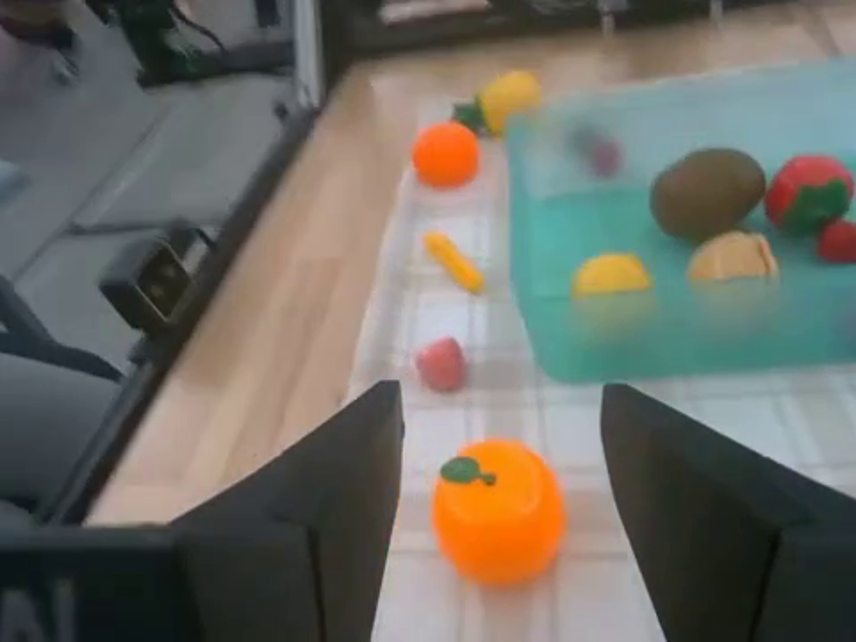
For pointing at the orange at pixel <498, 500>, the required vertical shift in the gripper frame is down.
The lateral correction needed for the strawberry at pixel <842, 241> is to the right.
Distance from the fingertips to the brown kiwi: 0.27 metres.
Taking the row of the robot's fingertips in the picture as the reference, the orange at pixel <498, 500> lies below it.
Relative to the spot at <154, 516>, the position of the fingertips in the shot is higher.
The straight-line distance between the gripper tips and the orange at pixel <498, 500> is 0.11 metres.
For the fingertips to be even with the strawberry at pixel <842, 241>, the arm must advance 0.21 metres.
